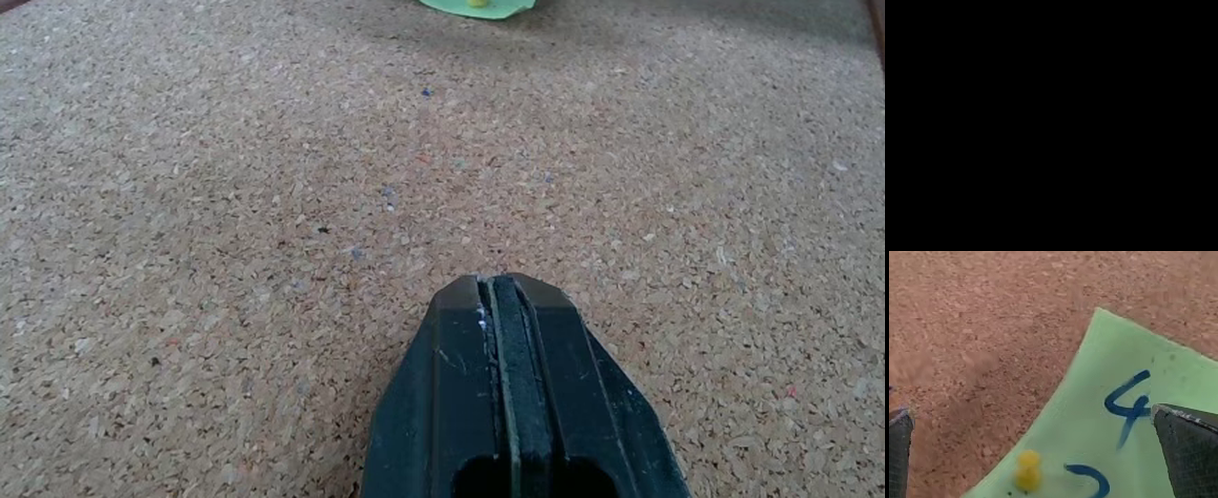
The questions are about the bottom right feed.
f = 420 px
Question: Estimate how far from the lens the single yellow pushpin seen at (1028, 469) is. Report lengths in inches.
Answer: Roughly 4.6 in.

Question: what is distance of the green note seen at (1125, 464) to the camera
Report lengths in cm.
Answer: Roughly 12.1 cm.

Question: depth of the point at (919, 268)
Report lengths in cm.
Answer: Roughly 17.2 cm.

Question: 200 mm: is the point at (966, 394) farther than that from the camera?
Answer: Nope.

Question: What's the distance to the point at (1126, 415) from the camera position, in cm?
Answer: Roughly 13.0 cm.

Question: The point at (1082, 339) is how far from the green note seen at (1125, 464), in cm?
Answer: Roughly 4.9 cm.

